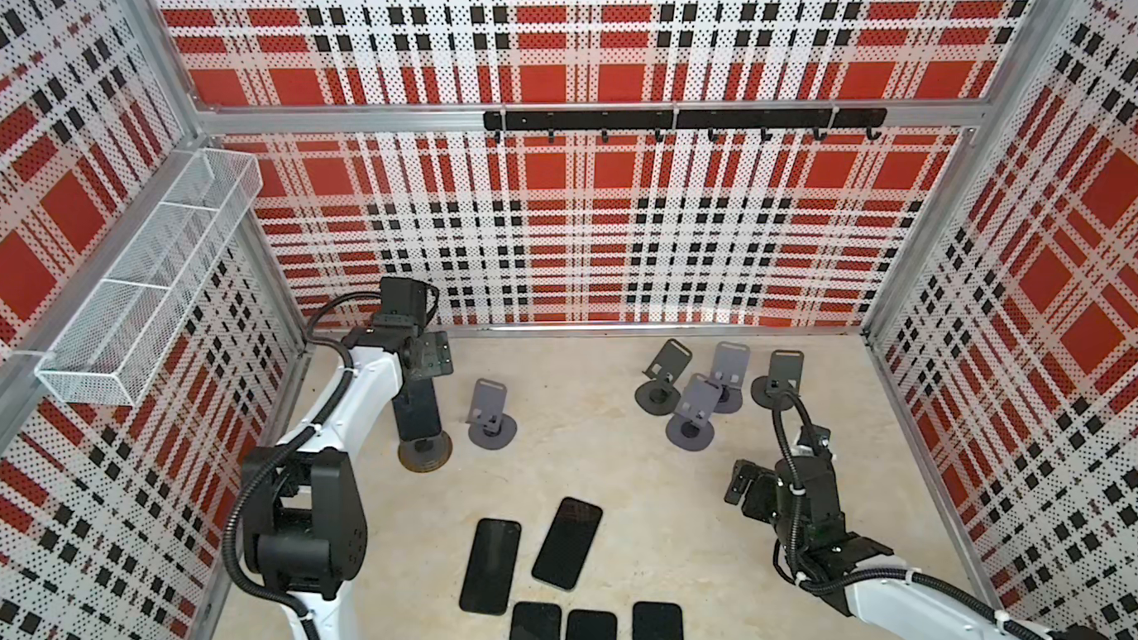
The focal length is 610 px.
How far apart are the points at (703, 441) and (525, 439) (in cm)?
31.3
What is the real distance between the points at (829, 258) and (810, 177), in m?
0.197
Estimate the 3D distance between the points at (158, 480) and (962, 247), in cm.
129.4
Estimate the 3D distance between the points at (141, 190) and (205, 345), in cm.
24.8
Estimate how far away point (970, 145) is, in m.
0.937
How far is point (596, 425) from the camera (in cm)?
109.4
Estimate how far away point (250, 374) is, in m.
1.097
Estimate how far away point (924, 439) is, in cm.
111.8
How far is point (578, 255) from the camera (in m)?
1.157
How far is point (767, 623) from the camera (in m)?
0.867
